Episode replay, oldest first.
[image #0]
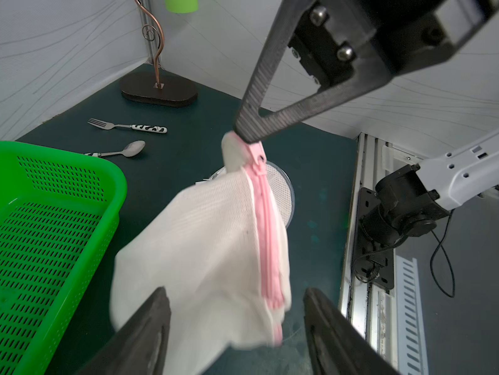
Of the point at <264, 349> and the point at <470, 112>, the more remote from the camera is the point at <470, 112>.
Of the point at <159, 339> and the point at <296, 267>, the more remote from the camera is the point at <296, 267>.
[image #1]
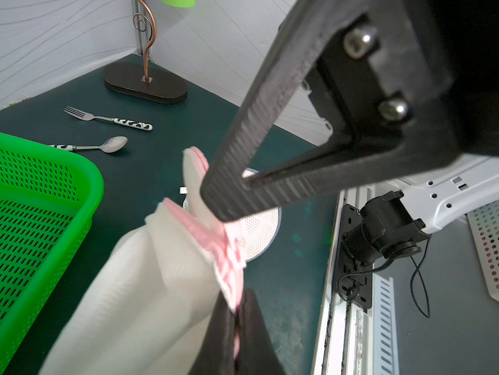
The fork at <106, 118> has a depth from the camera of 17.8 inches.
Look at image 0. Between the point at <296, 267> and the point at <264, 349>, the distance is 5.0 inches.
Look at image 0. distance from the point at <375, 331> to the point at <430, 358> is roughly 3.2 inches
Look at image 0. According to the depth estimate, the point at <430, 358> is 13.3 inches from the camera.
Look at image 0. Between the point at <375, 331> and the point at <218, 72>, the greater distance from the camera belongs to the point at <218, 72>.
